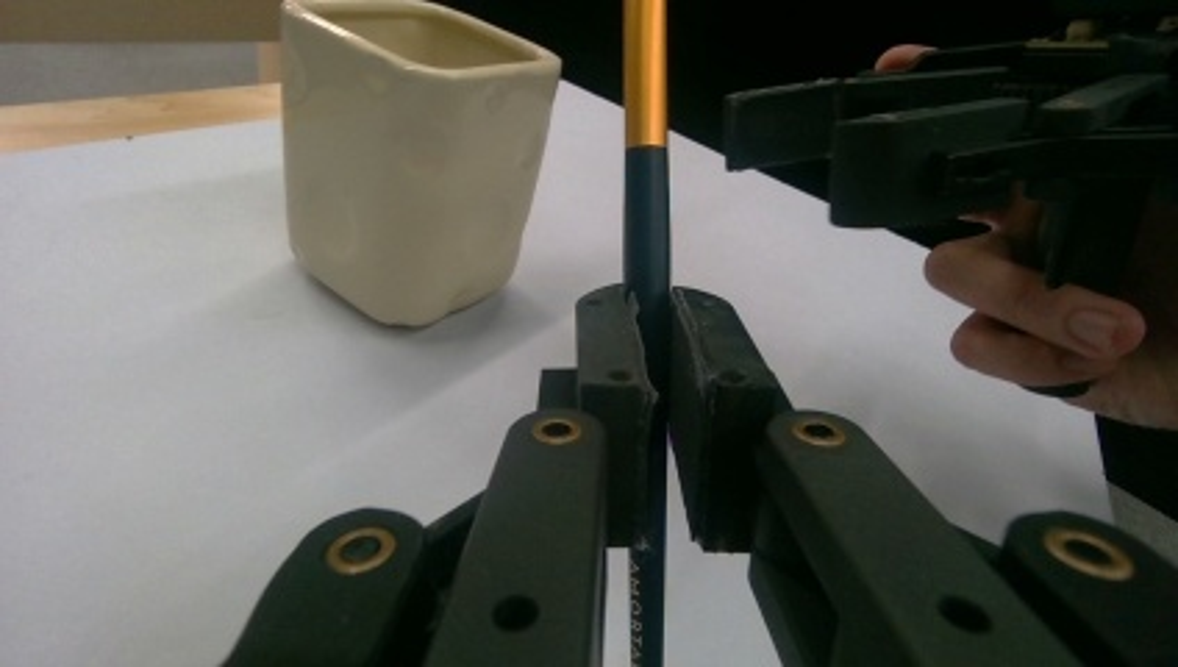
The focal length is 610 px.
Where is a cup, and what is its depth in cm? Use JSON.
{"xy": [418, 90], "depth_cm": 18.9}
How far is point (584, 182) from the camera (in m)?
0.424
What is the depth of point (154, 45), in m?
1.360
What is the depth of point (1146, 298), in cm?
18.7
